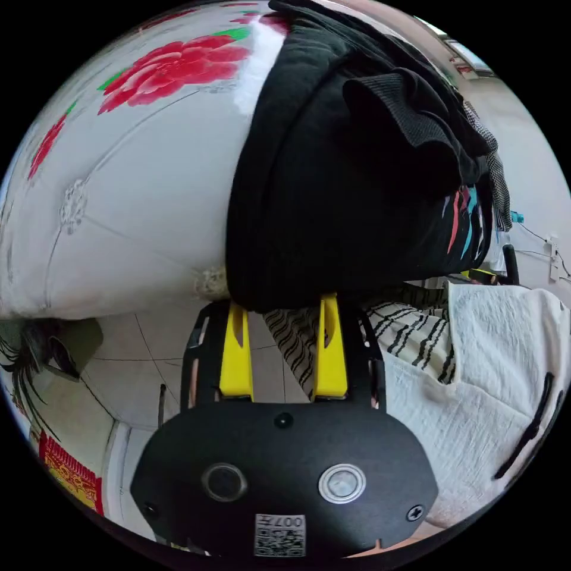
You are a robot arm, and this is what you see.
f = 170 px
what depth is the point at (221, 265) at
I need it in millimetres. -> 82
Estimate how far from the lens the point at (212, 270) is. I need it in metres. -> 0.081
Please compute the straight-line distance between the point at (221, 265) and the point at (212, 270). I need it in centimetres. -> 0.5
